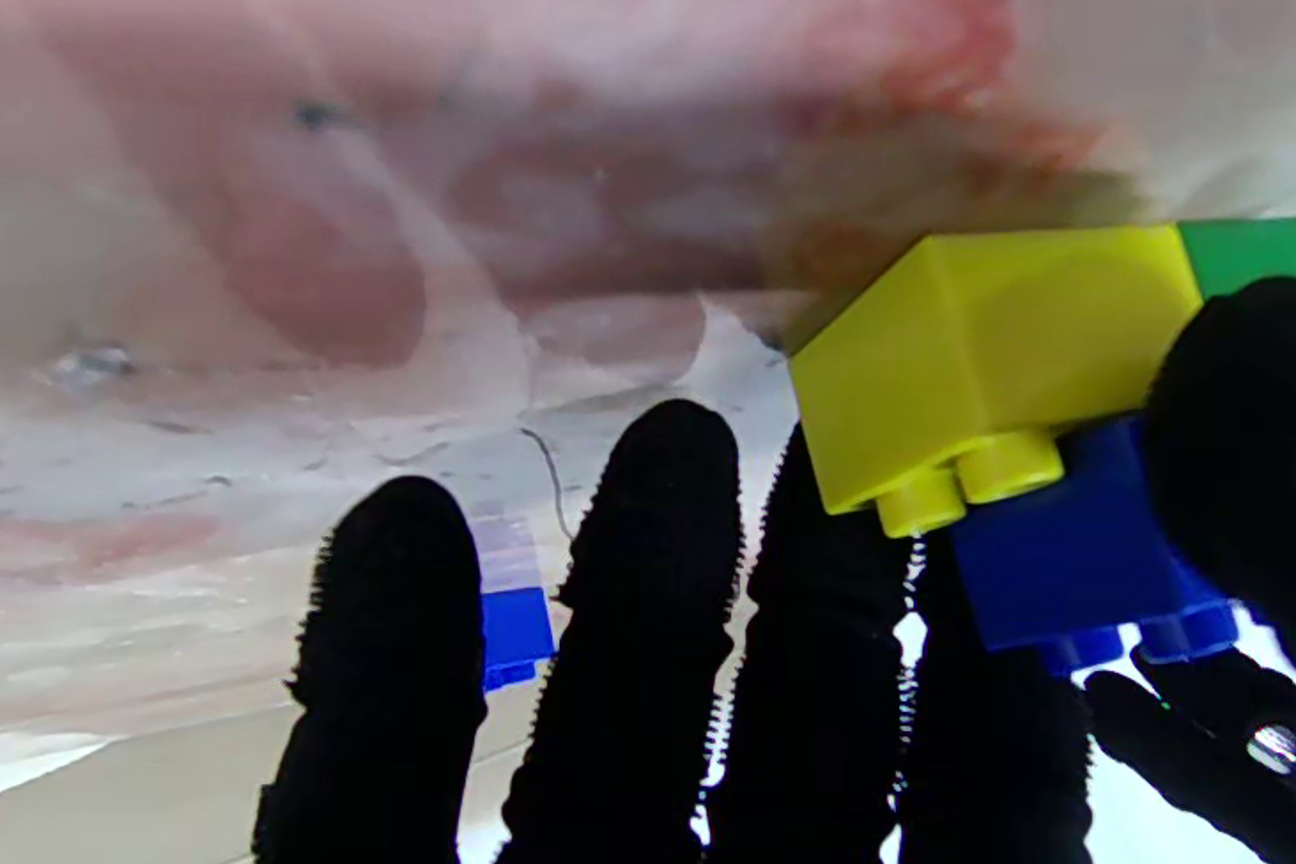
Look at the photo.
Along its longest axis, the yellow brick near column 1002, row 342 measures 4 centimeters.
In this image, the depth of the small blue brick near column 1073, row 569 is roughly 9 centimeters.
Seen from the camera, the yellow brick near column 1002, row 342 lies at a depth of 9 centimeters.
